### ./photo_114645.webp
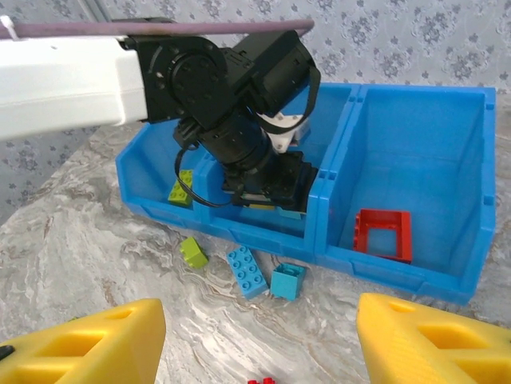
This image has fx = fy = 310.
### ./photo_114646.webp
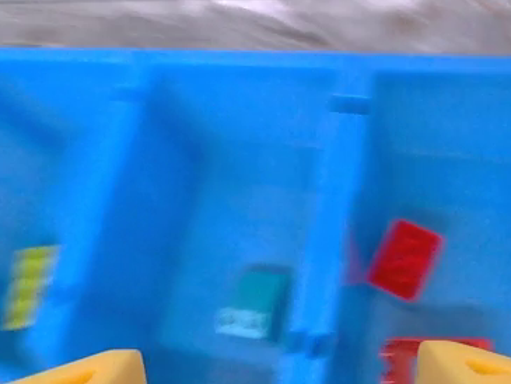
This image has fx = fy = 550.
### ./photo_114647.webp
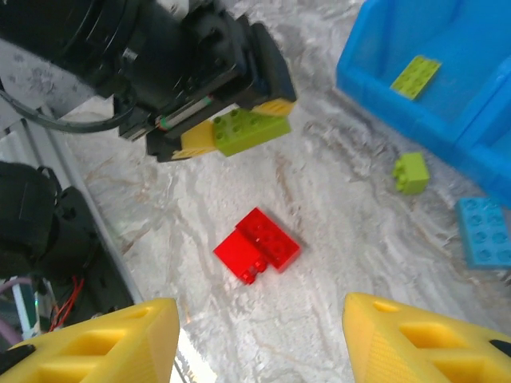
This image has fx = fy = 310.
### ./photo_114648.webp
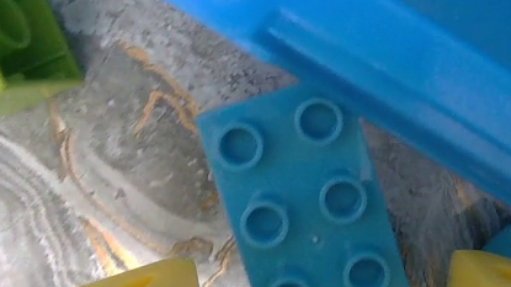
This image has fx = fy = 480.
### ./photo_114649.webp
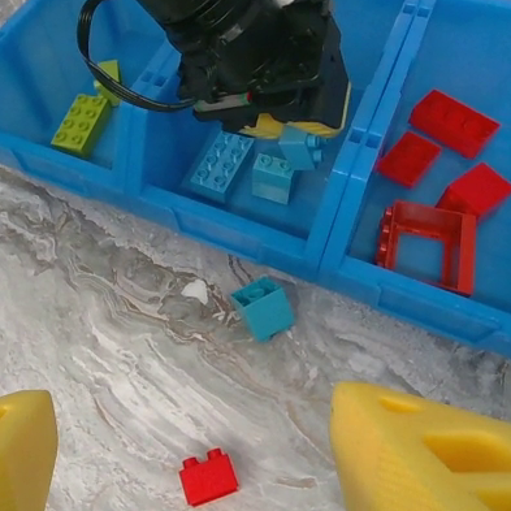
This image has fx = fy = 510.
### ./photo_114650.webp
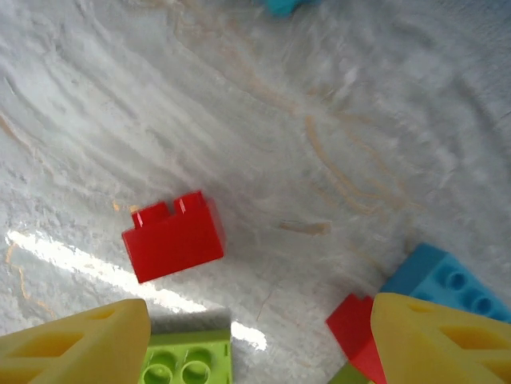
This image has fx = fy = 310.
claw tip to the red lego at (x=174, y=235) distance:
0.04 meters
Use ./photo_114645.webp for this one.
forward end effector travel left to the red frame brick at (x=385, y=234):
0.26 meters
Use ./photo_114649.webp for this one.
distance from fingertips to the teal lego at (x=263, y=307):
0.27 meters
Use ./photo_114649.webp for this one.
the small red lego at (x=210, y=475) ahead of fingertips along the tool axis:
0.14 meters
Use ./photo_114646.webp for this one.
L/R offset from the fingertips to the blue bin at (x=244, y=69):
Left 0.02 meters
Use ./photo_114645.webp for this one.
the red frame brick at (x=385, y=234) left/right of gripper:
Right
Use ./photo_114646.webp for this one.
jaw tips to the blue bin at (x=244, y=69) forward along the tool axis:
0.28 meters
